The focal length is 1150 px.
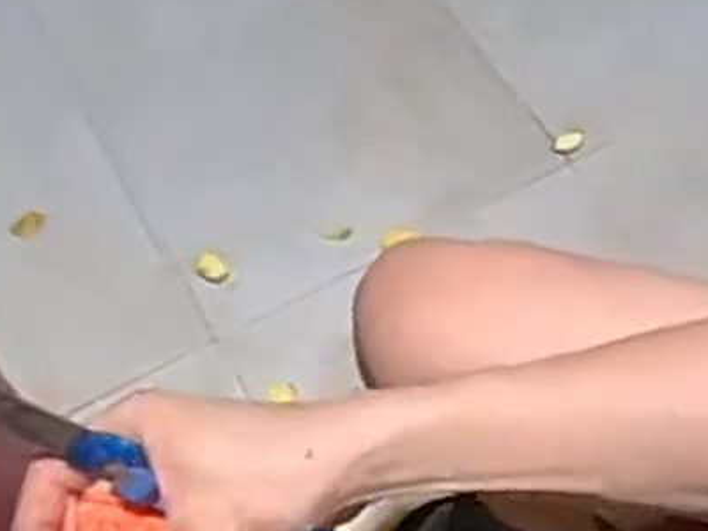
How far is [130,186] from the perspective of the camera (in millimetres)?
1420

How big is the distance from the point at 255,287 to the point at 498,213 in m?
0.281

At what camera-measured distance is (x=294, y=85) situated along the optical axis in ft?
4.515

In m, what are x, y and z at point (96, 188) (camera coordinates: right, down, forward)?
(-0.285, -0.085, 1.414)

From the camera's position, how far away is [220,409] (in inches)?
18.37

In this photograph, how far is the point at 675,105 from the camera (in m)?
1.258

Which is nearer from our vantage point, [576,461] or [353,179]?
[576,461]

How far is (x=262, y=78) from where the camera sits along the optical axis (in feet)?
4.563

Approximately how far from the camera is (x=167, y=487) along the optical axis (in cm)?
45.2

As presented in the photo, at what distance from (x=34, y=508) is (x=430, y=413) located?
154 mm

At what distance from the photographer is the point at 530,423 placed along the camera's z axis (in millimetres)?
439

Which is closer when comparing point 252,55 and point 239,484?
point 239,484

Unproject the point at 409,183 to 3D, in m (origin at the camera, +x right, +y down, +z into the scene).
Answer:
(0.067, -0.093, 1.329)

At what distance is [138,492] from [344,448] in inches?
3.29

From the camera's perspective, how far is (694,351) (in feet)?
1.468

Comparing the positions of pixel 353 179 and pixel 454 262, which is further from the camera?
pixel 353 179

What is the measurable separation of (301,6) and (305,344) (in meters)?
0.458

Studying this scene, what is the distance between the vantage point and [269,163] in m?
1.383

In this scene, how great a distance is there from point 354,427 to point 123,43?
1.103 meters

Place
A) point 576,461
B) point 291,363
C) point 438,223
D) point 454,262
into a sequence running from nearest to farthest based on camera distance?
point 576,461, point 454,262, point 291,363, point 438,223

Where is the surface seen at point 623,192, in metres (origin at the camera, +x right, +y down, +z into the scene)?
(0.288, -0.079, 1.201)

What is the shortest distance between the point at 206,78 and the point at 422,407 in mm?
1015

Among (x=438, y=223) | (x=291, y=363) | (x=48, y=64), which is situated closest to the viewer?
(x=291, y=363)
